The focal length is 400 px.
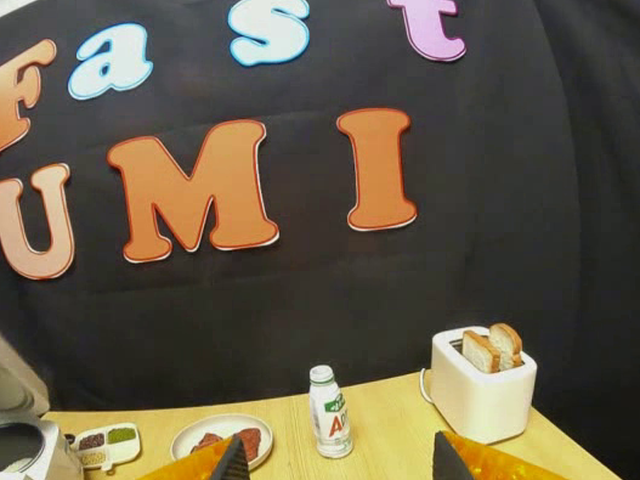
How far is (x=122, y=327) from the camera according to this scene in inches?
33.24

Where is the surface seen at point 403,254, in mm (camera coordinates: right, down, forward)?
(194, 37, 875)

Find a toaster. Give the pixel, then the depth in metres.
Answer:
(482, 385), 0.480 metres

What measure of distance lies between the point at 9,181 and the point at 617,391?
5.686ft

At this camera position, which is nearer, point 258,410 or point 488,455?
point 488,455

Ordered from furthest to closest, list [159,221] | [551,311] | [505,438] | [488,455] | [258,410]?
1. [551,311]
2. [159,221]
3. [258,410]
4. [505,438]
5. [488,455]

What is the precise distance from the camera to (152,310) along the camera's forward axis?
84.3cm

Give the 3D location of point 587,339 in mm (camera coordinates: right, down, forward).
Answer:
(733, 295, 837)

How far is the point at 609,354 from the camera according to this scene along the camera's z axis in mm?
758

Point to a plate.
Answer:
(222, 438)

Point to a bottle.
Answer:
(329, 413)

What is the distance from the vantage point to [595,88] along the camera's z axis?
0.73m

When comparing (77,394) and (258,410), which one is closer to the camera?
(258,410)

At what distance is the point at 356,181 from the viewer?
2.770ft

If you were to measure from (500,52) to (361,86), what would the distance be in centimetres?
41.5

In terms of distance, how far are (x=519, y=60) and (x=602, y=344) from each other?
35.04 inches

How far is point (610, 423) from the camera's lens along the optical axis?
713mm

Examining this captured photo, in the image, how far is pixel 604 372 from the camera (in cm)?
76.4

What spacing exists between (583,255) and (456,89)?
594 mm

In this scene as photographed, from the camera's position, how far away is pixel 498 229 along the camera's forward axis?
2.905ft
